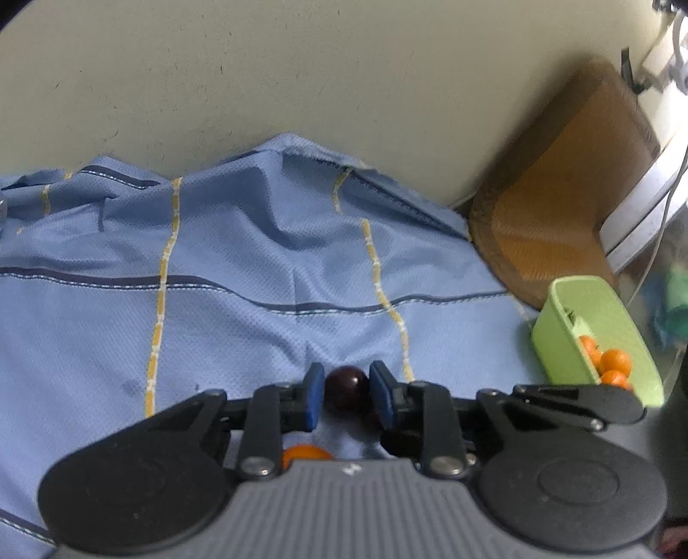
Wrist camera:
1. From where this photo was taken, how far away is the blue cloth at (241, 266)? Give it in m. Number only.
0.203
2. Find the real distance, not the image one, between the dark plum at (347, 387) and the blue cloth at (241, 266). Give it in m. Number only.
0.112
3. What's the distance to the dark plum at (347, 387) from the camera position? Give it in m. Number only.
0.142
4. Based on this photo, what's the distance between point (433, 66) and point (217, 302)? Give it in m. Number only.
0.235
